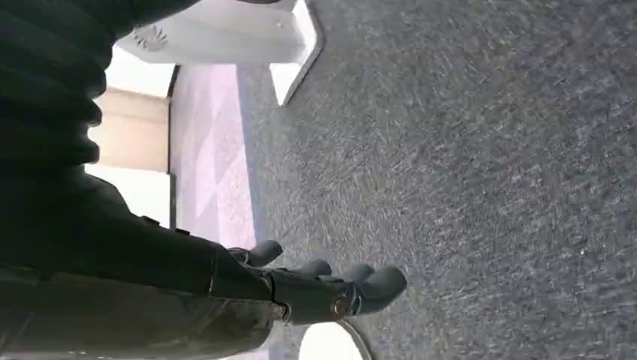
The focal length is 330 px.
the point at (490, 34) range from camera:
462 millimeters
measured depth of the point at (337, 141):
763 millimeters
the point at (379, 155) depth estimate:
647 millimeters
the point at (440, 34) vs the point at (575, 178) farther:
the point at (440, 34)
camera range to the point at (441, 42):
529 millimeters
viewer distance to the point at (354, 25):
715 millimeters
